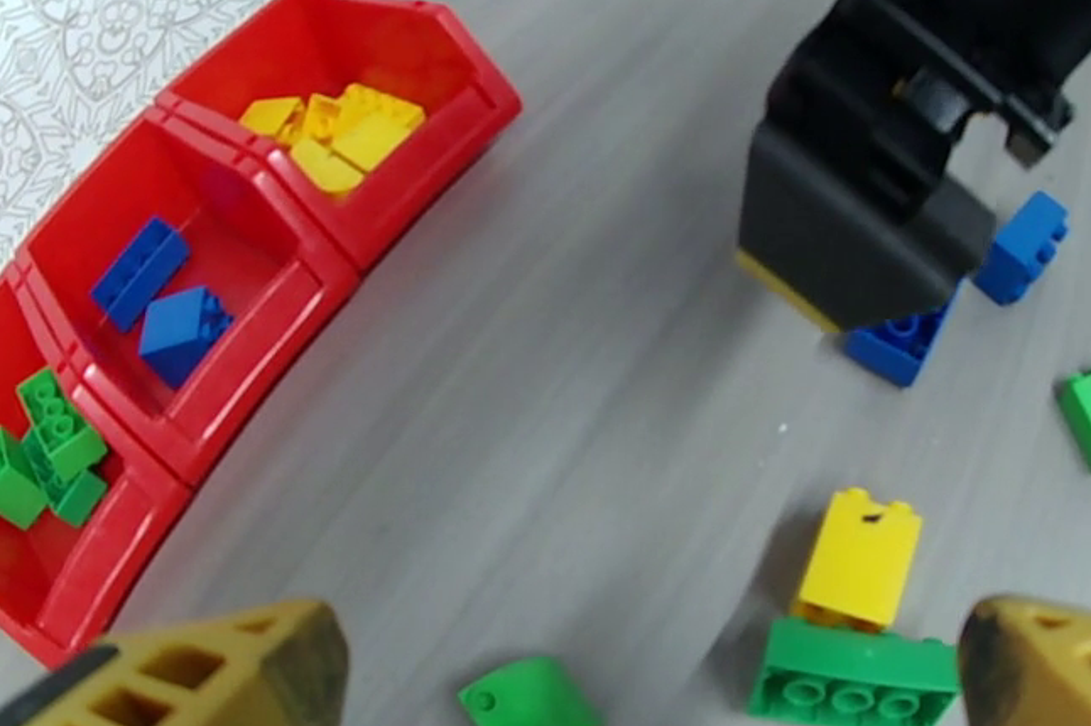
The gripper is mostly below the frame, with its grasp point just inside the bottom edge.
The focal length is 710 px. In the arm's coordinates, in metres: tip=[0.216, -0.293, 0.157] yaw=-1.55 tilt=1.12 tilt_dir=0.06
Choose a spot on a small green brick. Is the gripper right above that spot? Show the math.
Small green brick: at (527, 704)
Where the gripper would land: (672, 717)
Gap right in the picture ≈ -0.044 m
Gap up in the picture ≈ 0.001 m
Picture right, in the arm's axes = (cos(yaw), sin(yaw)) = (cos(-1.55), sin(-1.55)) = (0.021, -1.000)
Picture up, in the arm's axes = (-sin(yaw), cos(yaw)) = (1.000, 0.021)
Move = gap right × picture right + gap up × picture up = -0.044 × (0.021, -1.000) + 0.001 × (1.000, 0.021) = (0.000, 0.044) m
Goal = tip + move = (0.216, -0.293) + (0.000, 0.044) = (0.216, -0.249) m
Length of the move = √(0.000² + 0.044²) = 0.044 m
Lined up (within 0.02 m)? 0.044 ≥ 0.02, so no
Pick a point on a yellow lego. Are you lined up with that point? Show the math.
Yellow lego: at (855, 576)
Where the gripper would land: (672, 717)
Gap right in the picture ≈ 0.059 m
Gap up in the picture ≈ 0.039 m
Picture right, in the arm's axes = (cos(yaw), sin(yaw)) = (cos(-1.55), sin(-1.55)) = (0.021, -1.000)
Picture up, in the arm's axes = (-sin(yaw), cos(yaw)) = (1.000, 0.021)
Move = gap right × picture right + gap up × picture up = 0.059 × (0.021, -1.000) + 0.039 × (1.000, 0.021) = (0.040, -0.058) m
Goal = tip + move = (0.216, -0.293) + (0.040, -0.058) = (0.256, -0.351) m
Length of the move = √(0.040² + (-0.058)²) = 0.070 m
Lined up (within 0.02 m)? 0.070 ≥ 0.02, so no
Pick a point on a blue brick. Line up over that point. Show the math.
Blue brick: at (151, 259)
Where the gripper would land: (672, 717)
Gap right in the picture ≈ -0.275 m
Gap up in the picture ≈ 0.195 m
Picture right, in the arm's axes = (cos(yaw), sin(yaw)) = (cos(-1.55), sin(-1.55)) = (0.021, -1.000)
Picture up, in the arm's axes = (-sin(yaw), cos(yaw)) = (1.000, 0.021)
Move = gap right × picture right + gap up × picture up = -0.275 × (0.021, -1.000) + 0.195 × (1.000, 0.021) = (0.189, 0.279) m
Goal = tip + move = (0.216, -0.293) + (0.189, 0.279) = (0.405, -0.014) m
Length of the move = √(0.189² + 0.279²) = 0.337 m
Lined up already (within 0.02 m)? 0.337 ≥ 0.02, so no
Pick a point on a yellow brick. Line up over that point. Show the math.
Yellow brick: at (348, 178)
Where the gripper would land: (672, 717)
Gap right in the picture ≈ -0.147 m
Gap up in the picture ≈ 0.224 m
Picture right, in the arm's axes = (cos(yaw), sin(yaw)) = (cos(-1.55), sin(-1.55)) = (0.021, -1.000)
Picture up, in the arm's axes = (-sin(yaw), cos(yaw)) = (1.000, 0.021)
Move = gap right × picture right + gap up × picture up = -0.147 × (0.021, -1.000) + 0.224 × (1.000, 0.021) = (0.221, 0.152) m
Goal = tip + move = (0.216, -0.293) + (0.221, 0.152) = (0.437, -0.141) m
Length of the move = √(0.221² + 0.152²) = 0.268 m
Lined up already (within 0.02 m)? 0.268 ≥ 0.02, so no
